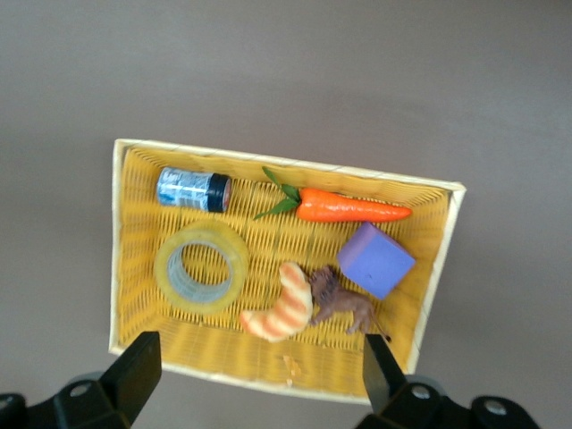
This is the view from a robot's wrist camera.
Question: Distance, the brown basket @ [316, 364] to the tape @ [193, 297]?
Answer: 0.188 metres.

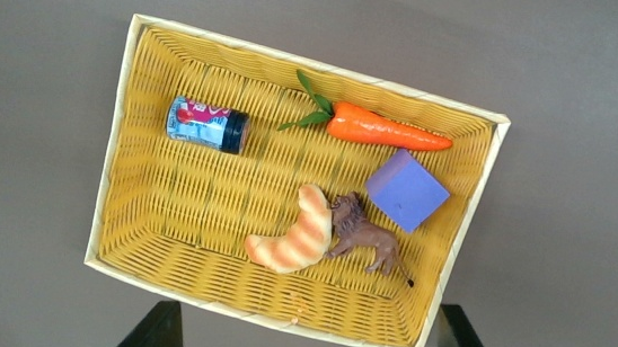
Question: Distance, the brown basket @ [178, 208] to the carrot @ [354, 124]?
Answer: 0.236 metres.

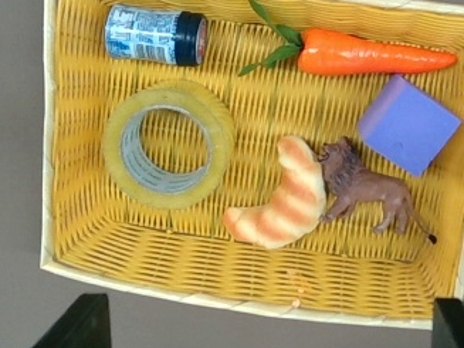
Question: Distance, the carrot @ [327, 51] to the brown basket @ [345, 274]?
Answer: 0.218 metres.

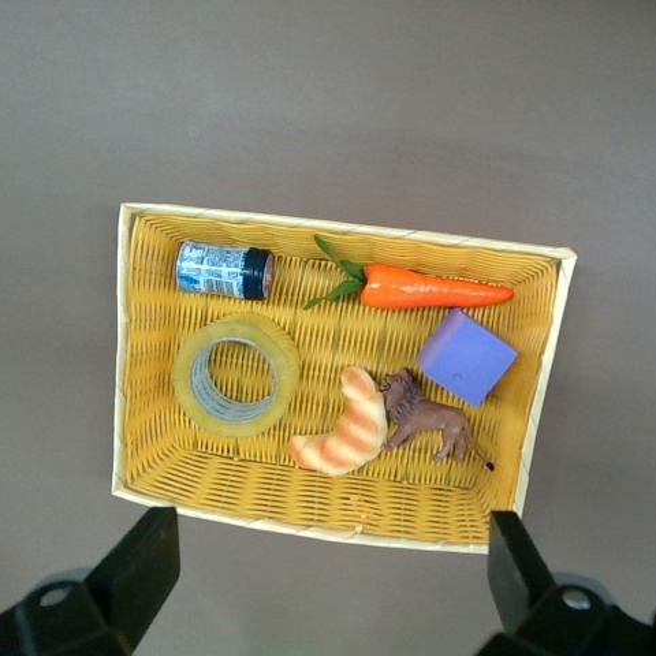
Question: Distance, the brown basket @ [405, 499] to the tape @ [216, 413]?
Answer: 0.205 metres.

